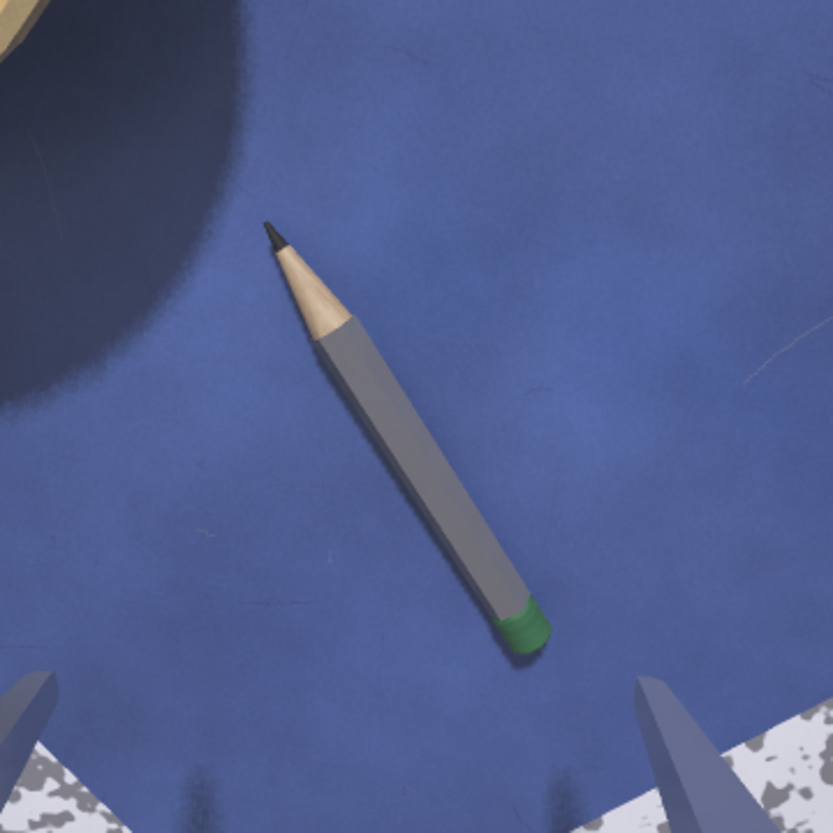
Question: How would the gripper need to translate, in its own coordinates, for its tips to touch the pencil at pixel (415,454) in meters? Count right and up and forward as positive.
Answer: +0.010, +0.010, +0.058

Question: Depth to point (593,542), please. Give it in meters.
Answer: 0.188

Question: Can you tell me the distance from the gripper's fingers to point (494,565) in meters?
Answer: 0.064

